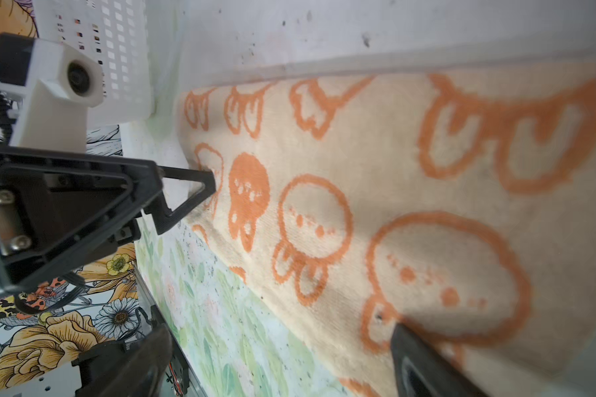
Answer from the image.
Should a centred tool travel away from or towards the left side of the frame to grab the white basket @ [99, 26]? Towards
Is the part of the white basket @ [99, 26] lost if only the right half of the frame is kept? Yes
